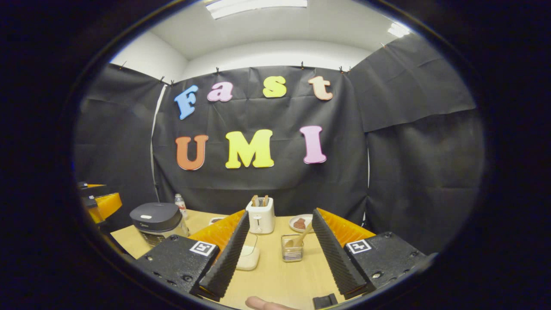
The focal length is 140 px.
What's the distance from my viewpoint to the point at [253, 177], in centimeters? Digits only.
97.1

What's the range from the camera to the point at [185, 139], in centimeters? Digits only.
91.5

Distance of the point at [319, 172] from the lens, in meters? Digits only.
0.970

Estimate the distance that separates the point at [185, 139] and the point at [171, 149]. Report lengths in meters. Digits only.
0.163

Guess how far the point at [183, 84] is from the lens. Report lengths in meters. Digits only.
0.905

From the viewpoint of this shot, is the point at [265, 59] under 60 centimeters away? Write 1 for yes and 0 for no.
0

